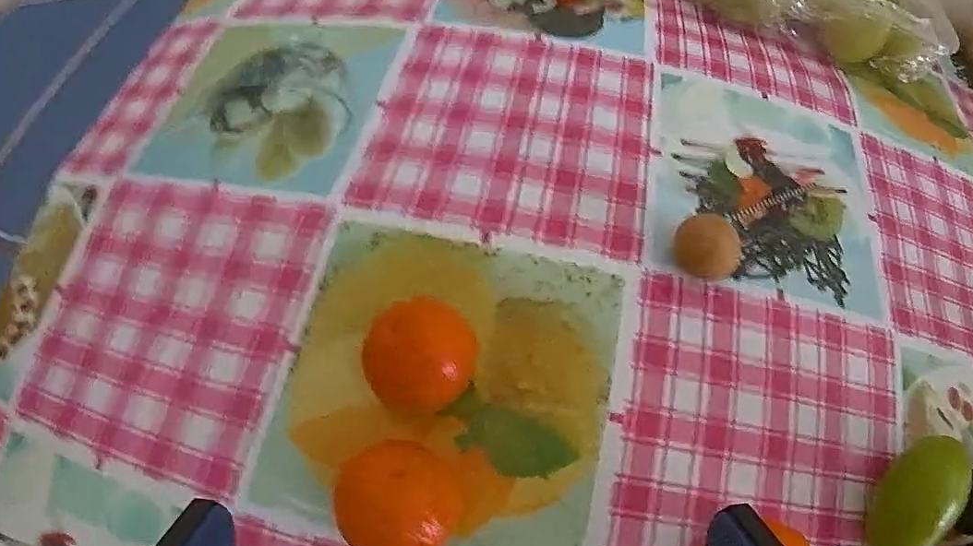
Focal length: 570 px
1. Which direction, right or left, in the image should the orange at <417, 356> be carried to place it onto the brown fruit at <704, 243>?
Right.
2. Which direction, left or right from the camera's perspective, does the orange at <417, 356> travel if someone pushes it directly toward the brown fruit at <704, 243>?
Right.
